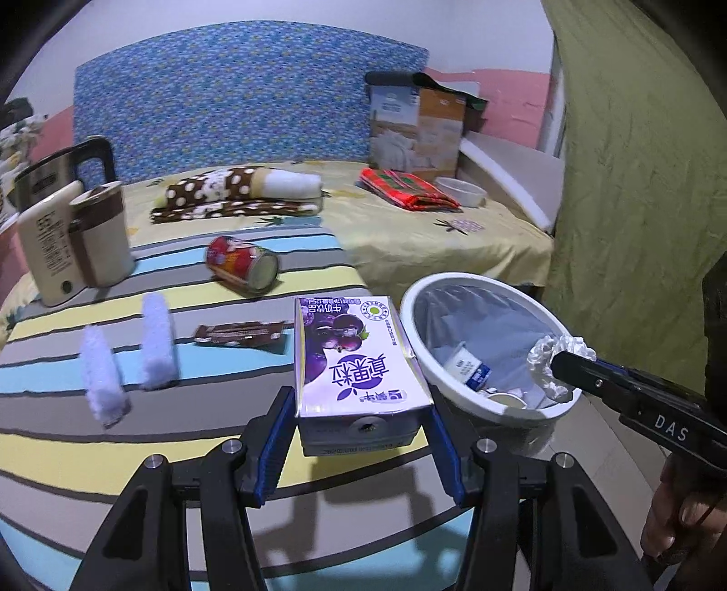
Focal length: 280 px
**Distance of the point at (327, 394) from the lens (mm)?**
98 millimeters.

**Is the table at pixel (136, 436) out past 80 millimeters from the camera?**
Yes.

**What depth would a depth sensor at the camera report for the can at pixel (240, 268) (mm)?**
270 millimeters.

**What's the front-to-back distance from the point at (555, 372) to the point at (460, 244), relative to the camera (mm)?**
556 millimeters.

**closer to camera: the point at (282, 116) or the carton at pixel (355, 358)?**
The carton at pixel (355, 358).

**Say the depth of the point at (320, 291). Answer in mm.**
316 millimeters.

